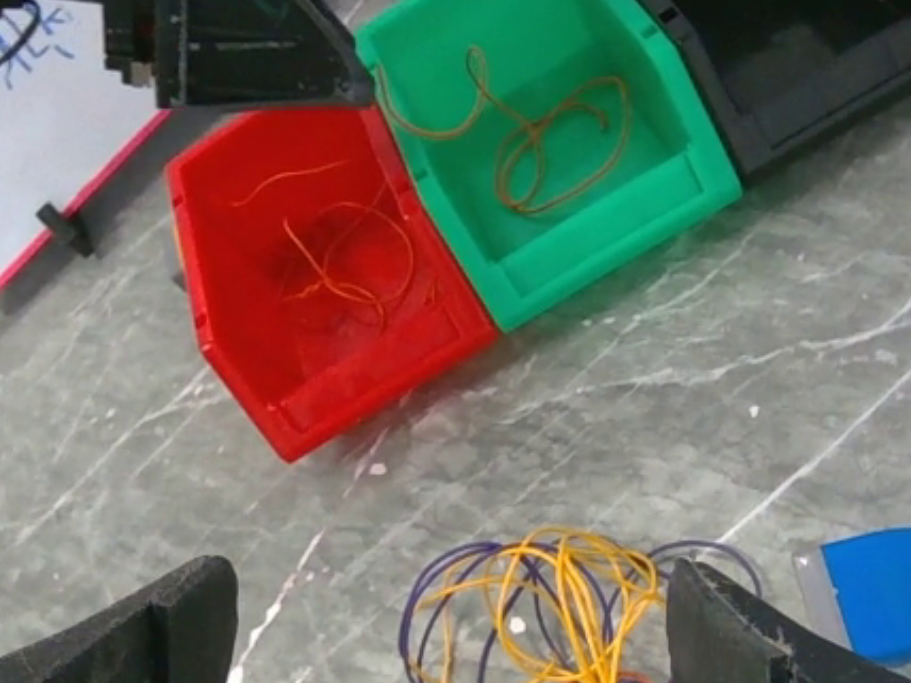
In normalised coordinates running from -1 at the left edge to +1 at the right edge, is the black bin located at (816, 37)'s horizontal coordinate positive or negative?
positive
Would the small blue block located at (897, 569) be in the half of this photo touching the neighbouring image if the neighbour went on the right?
yes
